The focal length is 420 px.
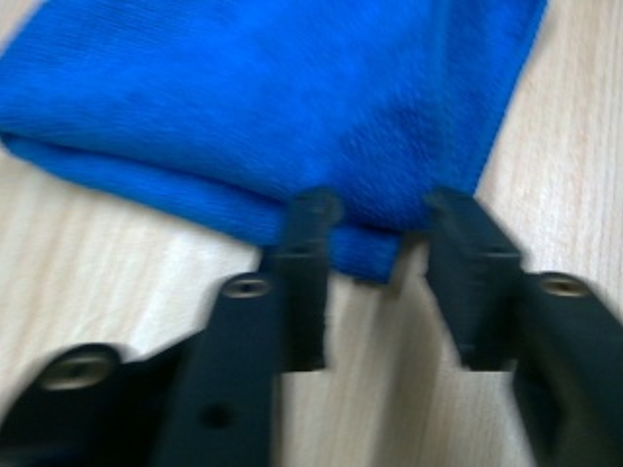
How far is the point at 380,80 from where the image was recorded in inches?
4.97

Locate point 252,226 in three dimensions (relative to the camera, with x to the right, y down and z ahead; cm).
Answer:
(-1.6, -0.2, 11.5)

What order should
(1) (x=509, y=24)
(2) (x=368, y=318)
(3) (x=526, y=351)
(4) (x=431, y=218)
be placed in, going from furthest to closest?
(1) (x=509, y=24) → (2) (x=368, y=318) → (4) (x=431, y=218) → (3) (x=526, y=351)

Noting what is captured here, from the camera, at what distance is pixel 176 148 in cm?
11.7

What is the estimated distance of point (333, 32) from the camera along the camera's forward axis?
137 millimetres

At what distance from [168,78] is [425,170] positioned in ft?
0.27

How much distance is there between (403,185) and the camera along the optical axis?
0.10 meters

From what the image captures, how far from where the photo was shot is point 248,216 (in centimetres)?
11.7

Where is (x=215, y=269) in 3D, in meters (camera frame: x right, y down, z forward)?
(-0.028, 0.011, 0.129)

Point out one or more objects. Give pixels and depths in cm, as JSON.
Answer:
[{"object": "cloth", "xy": [259, 96], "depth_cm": 12.3}]

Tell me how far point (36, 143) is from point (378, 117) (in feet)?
0.35

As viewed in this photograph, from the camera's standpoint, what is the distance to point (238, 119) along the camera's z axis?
4.65 inches

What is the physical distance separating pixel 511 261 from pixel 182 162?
0.09m

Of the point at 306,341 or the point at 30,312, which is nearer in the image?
the point at 306,341

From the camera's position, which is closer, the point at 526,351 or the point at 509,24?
the point at 526,351

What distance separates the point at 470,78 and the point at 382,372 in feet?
0.30

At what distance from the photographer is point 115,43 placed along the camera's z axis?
0.14m

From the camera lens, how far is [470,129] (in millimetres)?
118
